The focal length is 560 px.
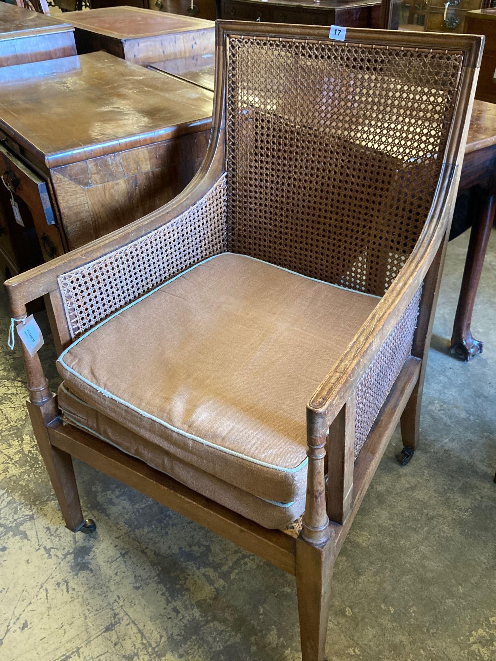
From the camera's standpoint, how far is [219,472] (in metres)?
0.90

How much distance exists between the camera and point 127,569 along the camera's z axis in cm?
126

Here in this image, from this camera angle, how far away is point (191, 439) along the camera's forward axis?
2.99 feet

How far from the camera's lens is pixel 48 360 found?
1.91 meters

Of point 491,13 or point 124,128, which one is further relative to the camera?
point 491,13

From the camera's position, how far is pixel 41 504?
1.42 meters

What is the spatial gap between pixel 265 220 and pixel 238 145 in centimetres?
18

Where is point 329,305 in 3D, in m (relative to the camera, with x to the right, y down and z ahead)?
(0.17, -0.05, 1.18)

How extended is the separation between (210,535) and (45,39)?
1.65 m

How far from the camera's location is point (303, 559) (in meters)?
0.86

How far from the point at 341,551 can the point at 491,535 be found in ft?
1.14

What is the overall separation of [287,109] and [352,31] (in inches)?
8.2

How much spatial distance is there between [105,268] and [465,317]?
3.77 feet

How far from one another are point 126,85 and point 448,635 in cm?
164

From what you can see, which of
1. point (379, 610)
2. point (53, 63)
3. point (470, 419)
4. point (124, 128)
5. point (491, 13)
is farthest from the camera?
point (491, 13)

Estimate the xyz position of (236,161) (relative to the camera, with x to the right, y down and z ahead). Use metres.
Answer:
(-0.03, -0.40, 1.33)

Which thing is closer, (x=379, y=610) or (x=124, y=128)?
(x=379, y=610)

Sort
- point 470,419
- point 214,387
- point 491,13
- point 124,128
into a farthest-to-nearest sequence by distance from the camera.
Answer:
point 491,13
point 470,419
point 124,128
point 214,387

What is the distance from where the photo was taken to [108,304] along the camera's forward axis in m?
1.19

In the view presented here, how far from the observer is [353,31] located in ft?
3.59

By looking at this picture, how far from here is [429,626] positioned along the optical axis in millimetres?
1122

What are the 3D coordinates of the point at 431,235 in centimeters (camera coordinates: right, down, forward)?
(34, -18, 104)

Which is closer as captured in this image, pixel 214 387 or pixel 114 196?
pixel 214 387
